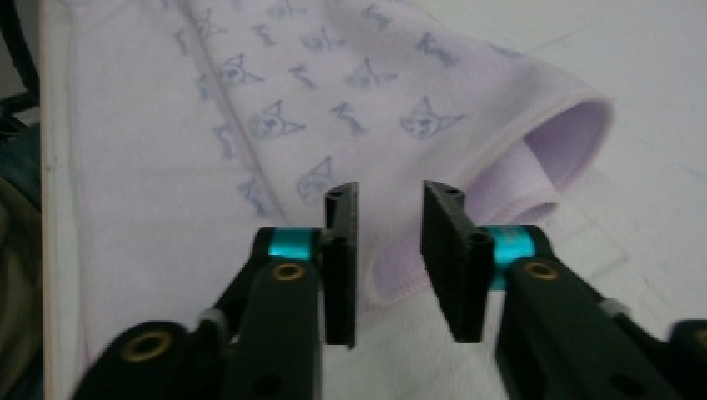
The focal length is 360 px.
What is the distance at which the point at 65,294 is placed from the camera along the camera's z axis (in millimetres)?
167

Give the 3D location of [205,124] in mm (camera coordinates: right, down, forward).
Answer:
(-91, -47, 223)

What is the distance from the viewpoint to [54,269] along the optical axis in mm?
175

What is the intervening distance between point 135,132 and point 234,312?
202 mm

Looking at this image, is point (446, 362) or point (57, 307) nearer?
point (446, 362)

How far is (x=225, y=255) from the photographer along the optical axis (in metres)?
0.172

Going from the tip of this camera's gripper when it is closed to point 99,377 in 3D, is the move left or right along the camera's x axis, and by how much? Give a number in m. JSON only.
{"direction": "left", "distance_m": 0.043}

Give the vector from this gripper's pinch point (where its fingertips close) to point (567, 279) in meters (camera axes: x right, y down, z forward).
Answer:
(0.031, 0.008, -0.046)

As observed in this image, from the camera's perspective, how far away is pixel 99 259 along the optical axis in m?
0.176

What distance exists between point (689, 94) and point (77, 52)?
16.46 inches

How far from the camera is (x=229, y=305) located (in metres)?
0.069

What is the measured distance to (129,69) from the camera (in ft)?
0.861

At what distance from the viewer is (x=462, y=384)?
0.443 feet

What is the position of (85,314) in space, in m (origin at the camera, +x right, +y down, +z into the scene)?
(-0.119, 0.051, 0.161)

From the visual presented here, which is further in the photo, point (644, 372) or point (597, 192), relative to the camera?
point (597, 192)

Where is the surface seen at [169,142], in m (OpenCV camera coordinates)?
(-0.111, -0.034, 0.217)

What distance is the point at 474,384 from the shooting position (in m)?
0.135

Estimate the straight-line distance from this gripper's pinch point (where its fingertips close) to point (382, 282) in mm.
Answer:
47

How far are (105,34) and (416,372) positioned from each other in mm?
338

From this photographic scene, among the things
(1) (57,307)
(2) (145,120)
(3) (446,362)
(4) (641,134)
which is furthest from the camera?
(2) (145,120)

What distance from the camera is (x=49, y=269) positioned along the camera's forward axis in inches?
6.92

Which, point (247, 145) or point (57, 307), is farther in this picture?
point (247, 145)

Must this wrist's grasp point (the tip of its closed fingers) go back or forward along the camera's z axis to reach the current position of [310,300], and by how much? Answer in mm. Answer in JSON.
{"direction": "back", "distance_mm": 51}

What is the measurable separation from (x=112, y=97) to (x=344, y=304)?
25.3 cm

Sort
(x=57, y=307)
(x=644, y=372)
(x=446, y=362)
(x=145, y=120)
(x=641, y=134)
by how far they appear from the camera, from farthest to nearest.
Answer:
(x=145, y=120) → (x=641, y=134) → (x=57, y=307) → (x=446, y=362) → (x=644, y=372)

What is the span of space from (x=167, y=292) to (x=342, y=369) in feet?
0.284

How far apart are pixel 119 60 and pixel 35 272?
16.8 cm
